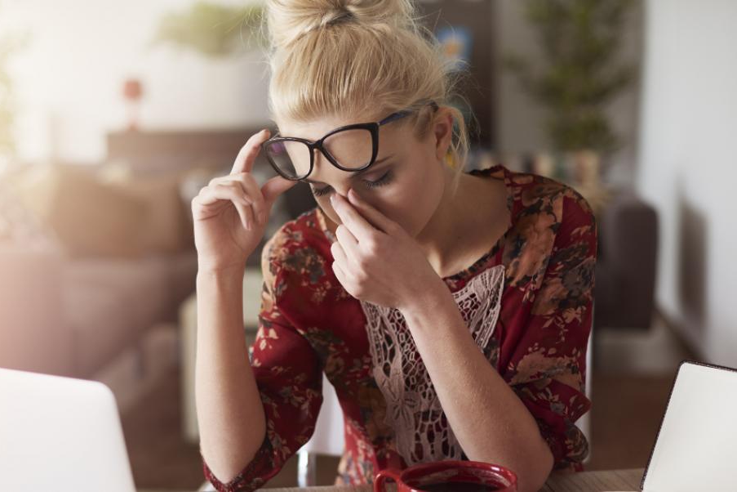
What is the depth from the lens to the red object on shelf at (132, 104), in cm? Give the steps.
Edges: (132, 78), (132, 131)
Actual size parallel to the image plane: about 39.3 cm
Size in the image = 131 - 78 = 53 px
Focal length: about 880 px
Depth = focal length * actual size / size in the image = 880 * 39.3 / 53 = 652.5 cm
